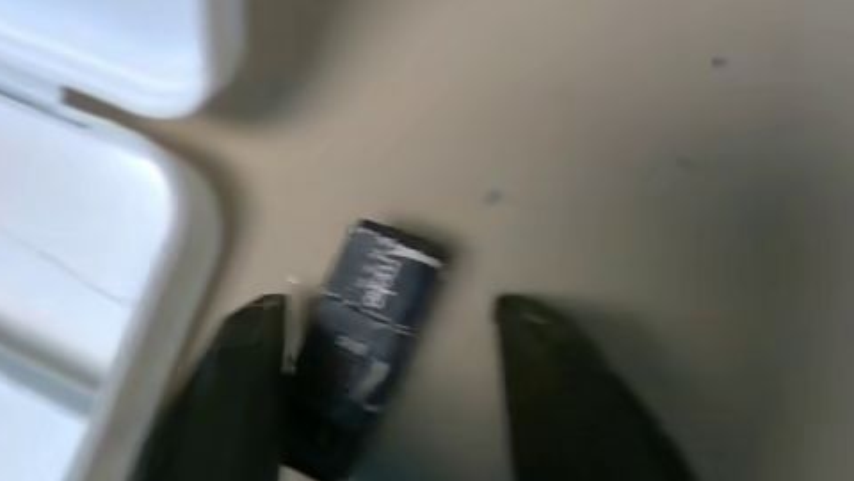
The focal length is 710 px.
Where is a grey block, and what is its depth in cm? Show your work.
Position in the image: (367, 334)
Edge pixels: (305, 472), (402, 230)
Span in pixels = sqrt((402 - 305)^2 + (472 - 230)^2) = 261 px
Real span: about 4.3 cm
Distance from the camera = focal length * real span / span in pixels = 710 * 4.3 / 261 = 11.7 cm
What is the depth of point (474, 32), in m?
0.126
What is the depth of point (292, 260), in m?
0.128
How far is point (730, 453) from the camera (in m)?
0.112
